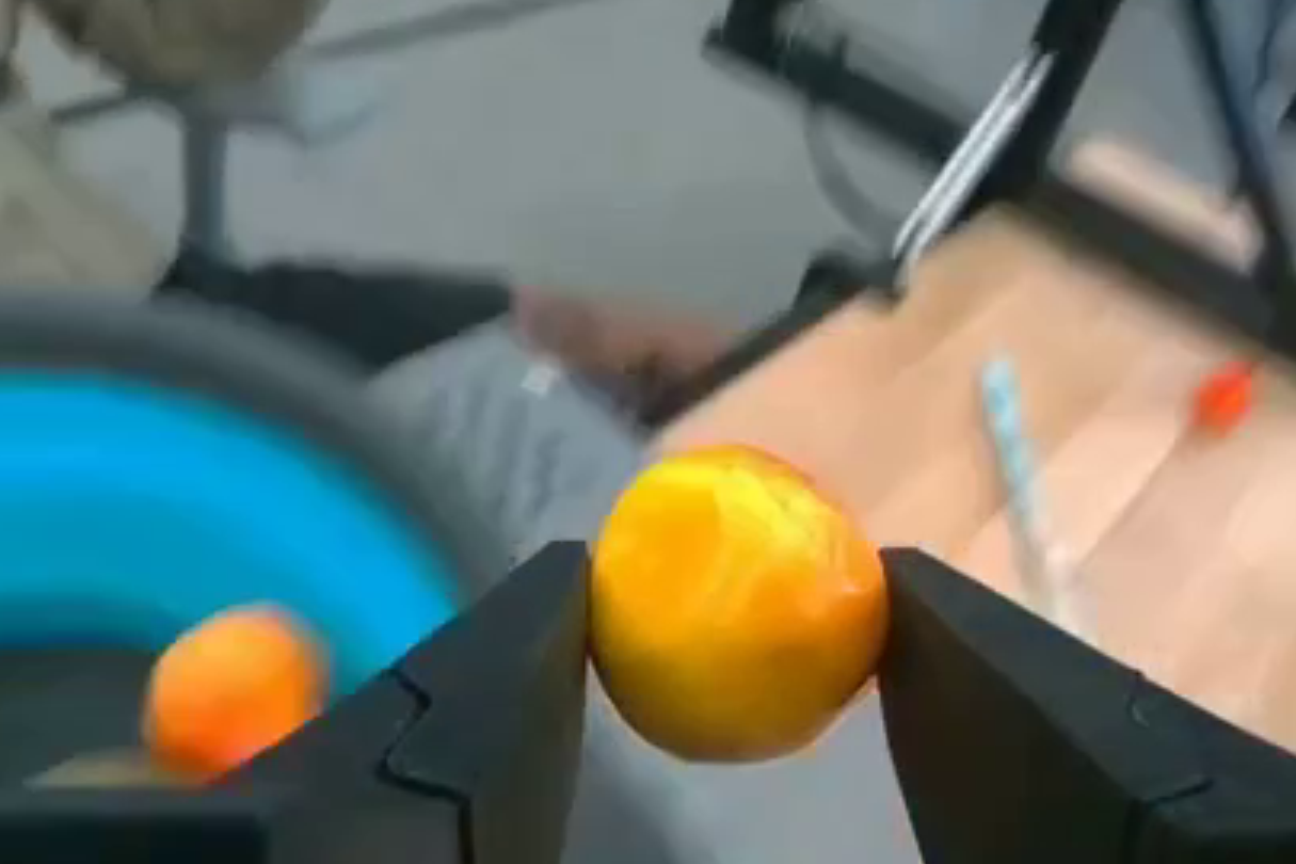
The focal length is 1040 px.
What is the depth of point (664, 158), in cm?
244.3
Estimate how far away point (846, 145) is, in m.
0.865
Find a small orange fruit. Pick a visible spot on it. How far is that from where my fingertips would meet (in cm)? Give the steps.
Where the fingertips would meet: pixel (754, 584), depth ≈ 10.9 cm
Small orange fruit: pixel (737, 603), depth ≈ 9.3 cm
Forward = object depth - fingertip depth = 9.3 - 10.9 = -1.6 cm
Right of the fingertips ≈ -0.3 cm
Down from the fingertips ≈ -0.1 cm
Distance = sqrt(forward^2 + right^2 + down^2) = sqrt((-1.6)^2 + (-0.3)^2 + (-0.1)^2) = 1.6 cm
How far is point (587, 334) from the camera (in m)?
0.523
